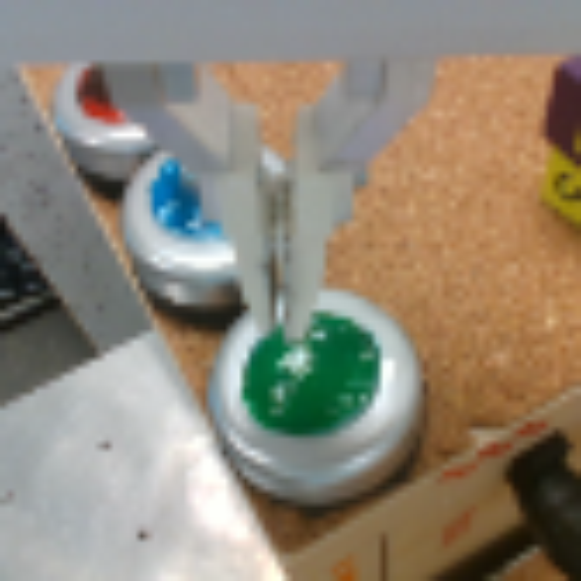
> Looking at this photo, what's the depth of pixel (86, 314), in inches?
Approximately 60.0 inches.
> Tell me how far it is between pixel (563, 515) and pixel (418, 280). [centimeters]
About 10.8 centimeters apart.
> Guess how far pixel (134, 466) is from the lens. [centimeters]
The depth is 71.5 centimeters.
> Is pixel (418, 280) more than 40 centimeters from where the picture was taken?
no
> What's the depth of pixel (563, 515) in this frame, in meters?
0.287 meters.
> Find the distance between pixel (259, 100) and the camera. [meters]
0.345 meters.
